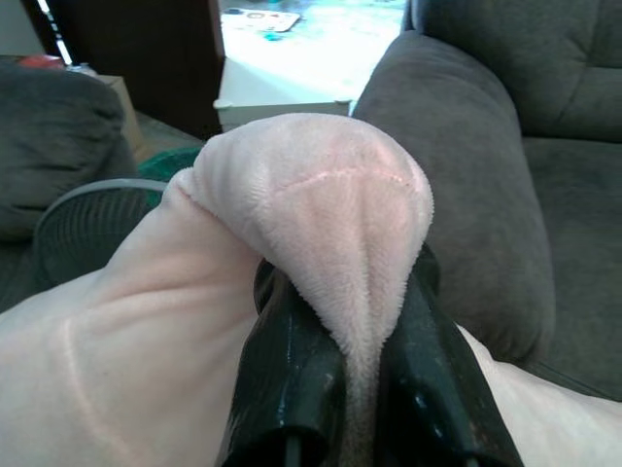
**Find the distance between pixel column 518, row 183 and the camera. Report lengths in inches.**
around 17.8 in

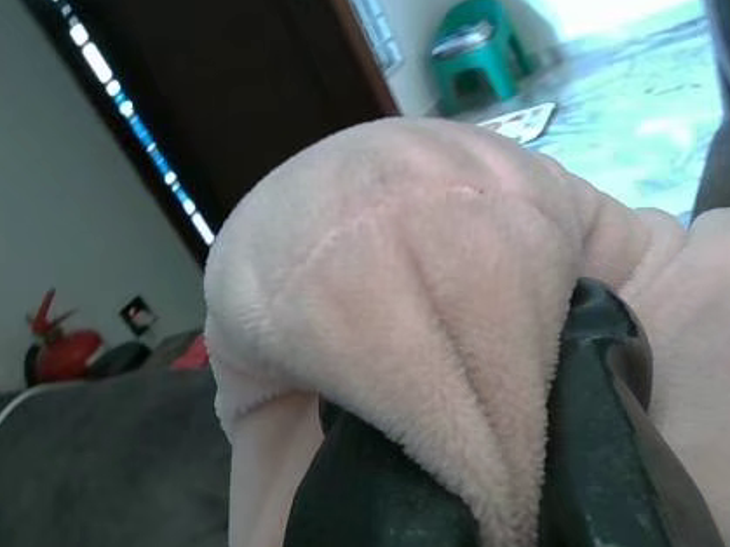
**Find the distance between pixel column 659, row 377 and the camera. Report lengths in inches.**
around 3.6 in

